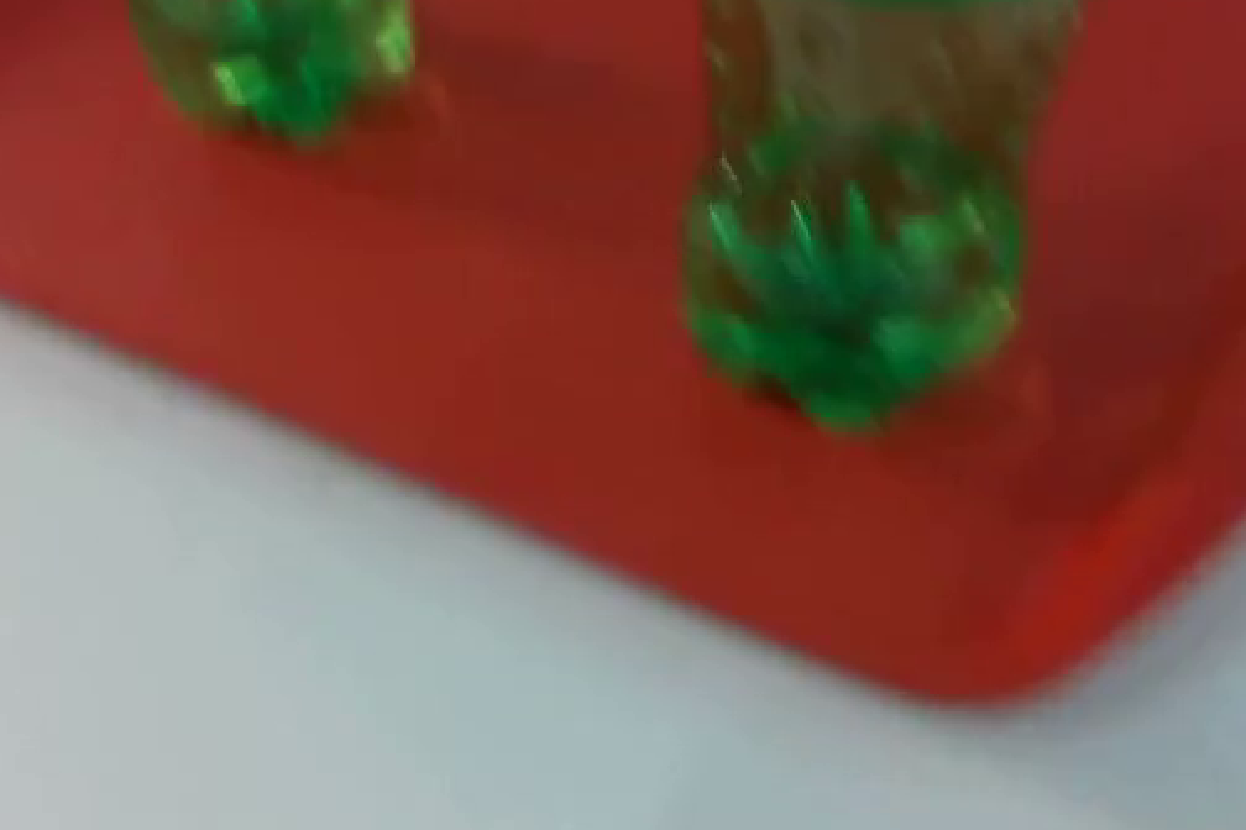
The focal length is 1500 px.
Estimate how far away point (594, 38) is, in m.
0.356
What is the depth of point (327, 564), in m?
0.279
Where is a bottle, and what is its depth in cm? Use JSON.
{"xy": [878, 72], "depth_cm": 23.2}
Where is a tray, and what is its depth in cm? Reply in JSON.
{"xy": [446, 290], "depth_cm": 31.1}
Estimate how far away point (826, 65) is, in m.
0.232
